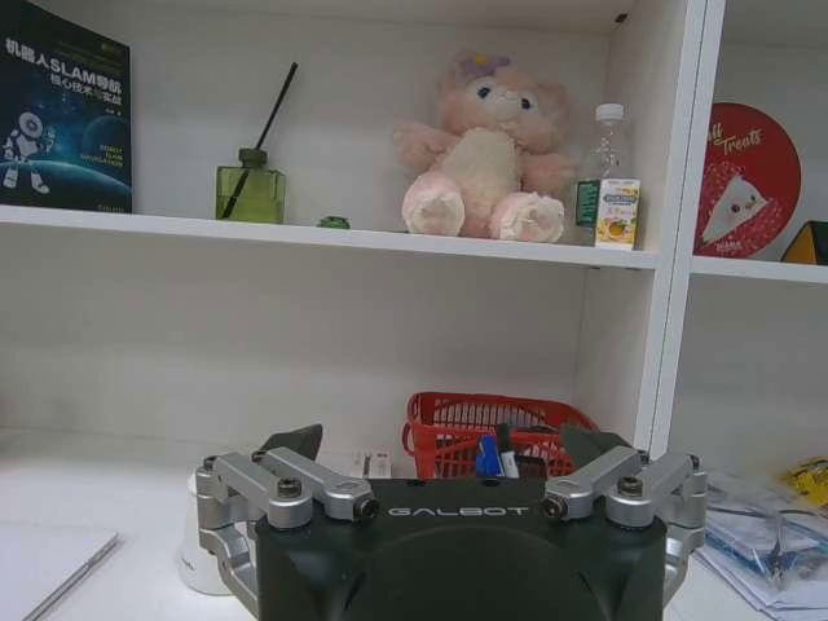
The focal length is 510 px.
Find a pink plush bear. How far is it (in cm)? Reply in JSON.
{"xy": [493, 171], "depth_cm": 64.2}
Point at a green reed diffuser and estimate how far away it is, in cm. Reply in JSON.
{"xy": [249, 188], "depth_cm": 73.2}
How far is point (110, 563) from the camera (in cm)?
49.3
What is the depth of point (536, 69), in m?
0.741
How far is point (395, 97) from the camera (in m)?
0.753
